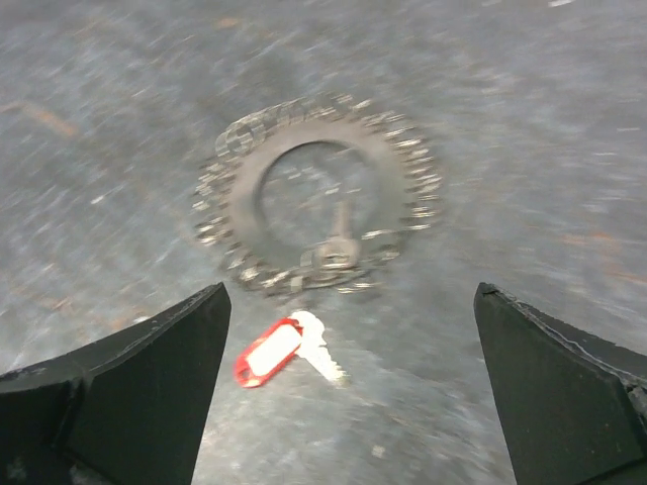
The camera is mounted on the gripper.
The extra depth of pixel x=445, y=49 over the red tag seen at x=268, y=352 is 8 centimetres.
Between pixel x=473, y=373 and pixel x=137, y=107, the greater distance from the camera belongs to pixel x=137, y=107.
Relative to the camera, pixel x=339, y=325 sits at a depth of 26 centimetres.
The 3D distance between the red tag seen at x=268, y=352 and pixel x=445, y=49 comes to 27 centimetres.
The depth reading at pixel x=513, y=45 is 33 centimetres.
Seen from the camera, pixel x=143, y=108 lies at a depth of 38 centimetres.
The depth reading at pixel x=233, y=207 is 31 centimetres.
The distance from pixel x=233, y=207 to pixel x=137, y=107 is 14 centimetres.
